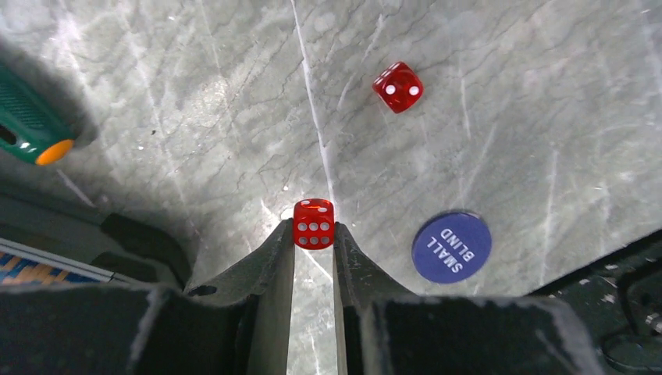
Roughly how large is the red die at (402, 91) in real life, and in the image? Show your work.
Real span ≈ 1.9 cm
Endpoints: (385, 71), (413, 103)
Span in pixels = √((413 − 385)² + (103 − 71)²) = 43 px
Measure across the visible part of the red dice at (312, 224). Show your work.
Real span ≈ 1.6 cm
Endpoints: (294, 224), (333, 224)
Span in pixels = 333 − 294 = 39 px
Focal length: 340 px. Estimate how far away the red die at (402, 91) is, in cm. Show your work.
Distance from the camera = focal length × real span / span in pixels = 340 × 1.9 / 43 = 15.0 cm
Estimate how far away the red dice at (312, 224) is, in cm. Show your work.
Distance from the camera = focal length × real span / span in pixels = 340 × 1.6 / 39 = 13.9 cm
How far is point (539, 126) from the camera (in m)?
0.178
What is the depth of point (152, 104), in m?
0.162
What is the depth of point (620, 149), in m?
0.186
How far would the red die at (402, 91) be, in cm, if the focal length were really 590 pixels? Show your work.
Distance from the camera = focal length × real span / span in pixels = 590 × 1.9 / 43 = 26.1 cm
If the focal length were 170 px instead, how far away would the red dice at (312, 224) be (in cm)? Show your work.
Distance from the camera = focal length × real span / span in pixels = 170 × 1.6 / 39 = 7.0 cm
